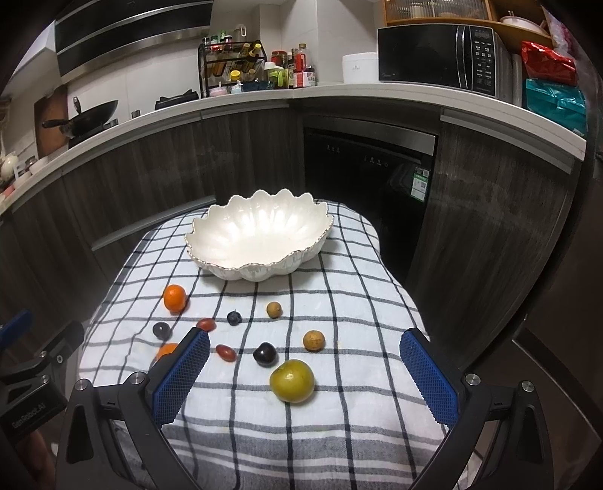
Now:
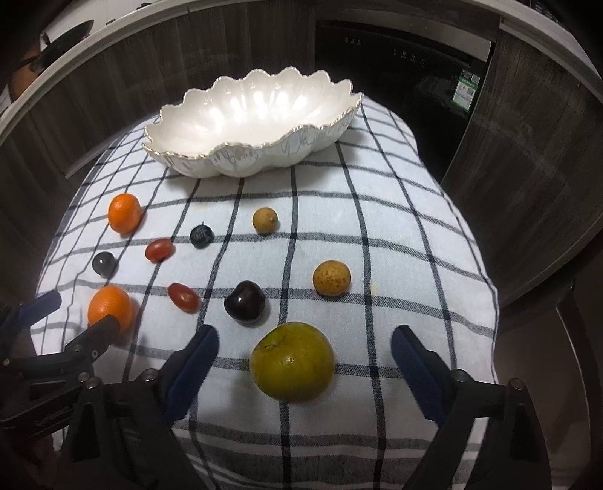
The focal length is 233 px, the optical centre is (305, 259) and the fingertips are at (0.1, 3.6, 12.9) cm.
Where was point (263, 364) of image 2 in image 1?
[277, 378]
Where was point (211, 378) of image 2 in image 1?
[244, 396]
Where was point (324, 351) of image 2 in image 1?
[308, 371]
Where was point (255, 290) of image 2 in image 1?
[270, 347]
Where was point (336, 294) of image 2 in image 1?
[316, 348]
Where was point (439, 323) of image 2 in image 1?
[380, 360]
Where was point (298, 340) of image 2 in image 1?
[294, 366]
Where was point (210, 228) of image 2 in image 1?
[240, 313]
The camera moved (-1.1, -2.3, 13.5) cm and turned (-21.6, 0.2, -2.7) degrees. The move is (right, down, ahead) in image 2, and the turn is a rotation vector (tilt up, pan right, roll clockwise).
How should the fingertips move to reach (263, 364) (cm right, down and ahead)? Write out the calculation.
In image 1: (277, 378)
Lens distortion: too large to triangulate
Depth by eye ≈ 11.0 cm
Right of the camera ≈ -2.1 cm
Down from the camera ≈ 5.4 cm
Offset = (right, down, depth) - fingertips = (-2.1, 5.4, 11.0) - (0.1, 3.6, 12.9) = (-2.2, 1.8, -1.9) cm
Is that point where the fingertips would close? maybe
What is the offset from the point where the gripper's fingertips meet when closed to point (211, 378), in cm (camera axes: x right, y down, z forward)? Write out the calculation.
In image 1: (244, 396)
Lens distortion: too large to triangulate
Depth by eye ≈ 13.8 cm
Right of the camera ≈ -6.5 cm
Down from the camera ≈ 8.3 cm
Offset = (right, down, depth) - fingertips = (-6.5, 8.3, 13.8) - (0.1, 3.6, 12.9) = (-6.6, 4.7, 0.9) cm
Is that point where the fingertips would close? no
